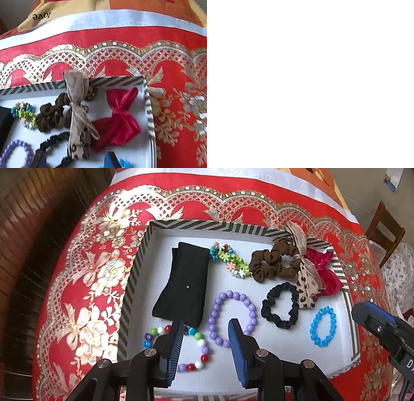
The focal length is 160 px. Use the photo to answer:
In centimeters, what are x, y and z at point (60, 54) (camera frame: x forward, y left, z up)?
(32.0, 8.8, 6.4)

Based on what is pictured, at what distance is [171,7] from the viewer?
33.7 cm

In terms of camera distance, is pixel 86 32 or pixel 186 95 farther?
pixel 86 32

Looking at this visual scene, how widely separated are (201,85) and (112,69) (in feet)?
0.580

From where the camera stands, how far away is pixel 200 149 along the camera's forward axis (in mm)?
185

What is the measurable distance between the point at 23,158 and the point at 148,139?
0.195 m

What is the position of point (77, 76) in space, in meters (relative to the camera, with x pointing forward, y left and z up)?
(0.227, 0.037, 0.011)

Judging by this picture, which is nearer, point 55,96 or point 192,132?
point 192,132

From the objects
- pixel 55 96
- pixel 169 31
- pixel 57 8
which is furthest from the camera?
pixel 57 8

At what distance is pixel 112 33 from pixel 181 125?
0.219m

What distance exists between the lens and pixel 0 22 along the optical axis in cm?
64.9

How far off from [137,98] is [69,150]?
0.444ft

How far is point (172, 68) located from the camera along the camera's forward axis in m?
0.282

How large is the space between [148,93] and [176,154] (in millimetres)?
94

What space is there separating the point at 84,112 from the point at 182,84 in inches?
7.40

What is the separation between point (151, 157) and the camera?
16.6 centimetres

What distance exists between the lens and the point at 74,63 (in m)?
0.309

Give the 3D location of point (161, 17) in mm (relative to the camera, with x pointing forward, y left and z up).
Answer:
(316, -135, 154)

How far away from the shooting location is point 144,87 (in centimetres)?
23.3

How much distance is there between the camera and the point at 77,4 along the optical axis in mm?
364

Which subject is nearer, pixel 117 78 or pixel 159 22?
pixel 117 78

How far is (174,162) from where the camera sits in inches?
7.08

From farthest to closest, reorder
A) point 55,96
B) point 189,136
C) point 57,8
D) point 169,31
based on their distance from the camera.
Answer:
point 57,8, point 169,31, point 55,96, point 189,136
